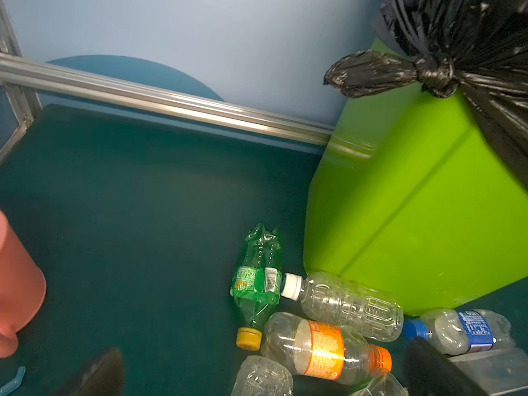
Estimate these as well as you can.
To bring the crushed green bottle at pixel (259, 271) to the blue-capped bottle at pixel (460, 332), should the robot move it toward the left or the right side of the image? Answer: right
In the frame, is the white cap at pixel (292, 283) to the right or to the left of the blue-capped bottle at pixel (460, 332)? Answer: left
When the blue-capped bottle at pixel (460, 332) is moved to the crushed green bottle at pixel (259, 271), is the motion up or down in the image? Answer: up
